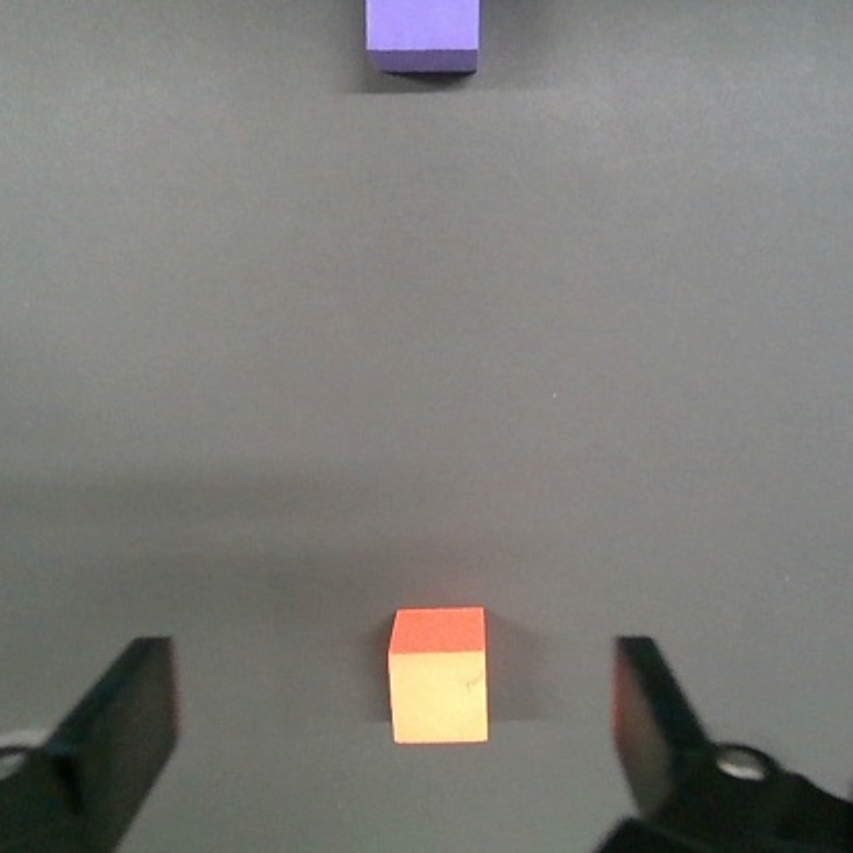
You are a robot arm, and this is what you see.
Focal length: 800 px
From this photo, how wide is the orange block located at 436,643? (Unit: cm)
approximately 6.0 cm

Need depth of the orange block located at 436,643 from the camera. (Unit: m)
approximately 0.506 m

